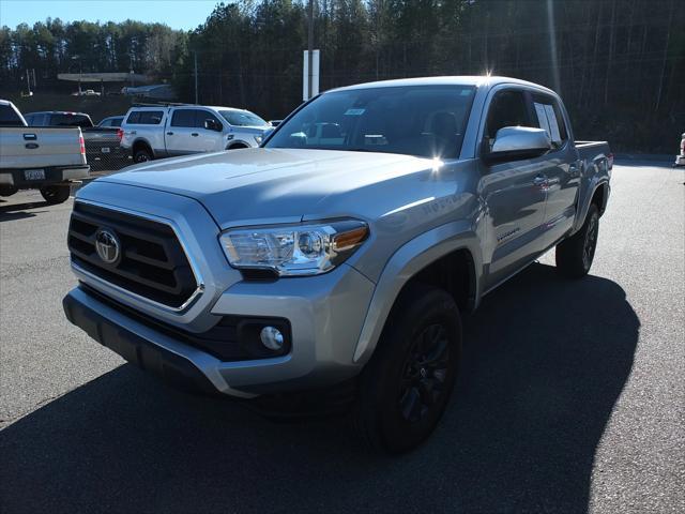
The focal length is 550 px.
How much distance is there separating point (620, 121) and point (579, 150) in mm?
44475

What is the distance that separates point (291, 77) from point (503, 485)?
69731mm

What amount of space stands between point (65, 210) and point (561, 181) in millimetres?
8671

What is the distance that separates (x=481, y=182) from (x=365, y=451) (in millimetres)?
1574

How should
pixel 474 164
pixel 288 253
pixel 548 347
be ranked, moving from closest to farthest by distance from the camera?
1. pixel 288 253
2. pixel 474 164
3. pixel 548 347

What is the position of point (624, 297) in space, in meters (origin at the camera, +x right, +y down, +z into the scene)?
(2.65, 0.38, 5.17)

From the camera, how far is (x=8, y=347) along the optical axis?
153 inches

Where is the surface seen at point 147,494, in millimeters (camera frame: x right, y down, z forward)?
(-854, 1037, 2402)

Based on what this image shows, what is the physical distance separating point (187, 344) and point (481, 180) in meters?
1.81

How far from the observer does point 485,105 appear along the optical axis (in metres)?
3.43

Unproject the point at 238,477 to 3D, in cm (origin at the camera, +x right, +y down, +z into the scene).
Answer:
(-48, 101, 253)

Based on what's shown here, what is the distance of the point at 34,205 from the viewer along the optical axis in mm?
10578

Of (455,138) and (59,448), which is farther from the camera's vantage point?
(455,138)

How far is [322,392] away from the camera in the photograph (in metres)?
2.21

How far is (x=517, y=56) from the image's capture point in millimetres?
55906

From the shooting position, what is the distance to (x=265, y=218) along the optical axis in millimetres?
2154

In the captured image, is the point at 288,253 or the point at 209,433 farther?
the point at 209,433

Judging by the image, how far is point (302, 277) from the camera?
2115mm

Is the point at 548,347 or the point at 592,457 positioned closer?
the point at 592,457

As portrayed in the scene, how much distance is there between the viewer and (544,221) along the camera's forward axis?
13.7 feet

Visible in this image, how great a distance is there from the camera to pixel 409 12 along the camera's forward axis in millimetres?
62625

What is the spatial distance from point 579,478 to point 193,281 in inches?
77.3

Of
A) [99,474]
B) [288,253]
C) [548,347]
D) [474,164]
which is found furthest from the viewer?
[548,347]
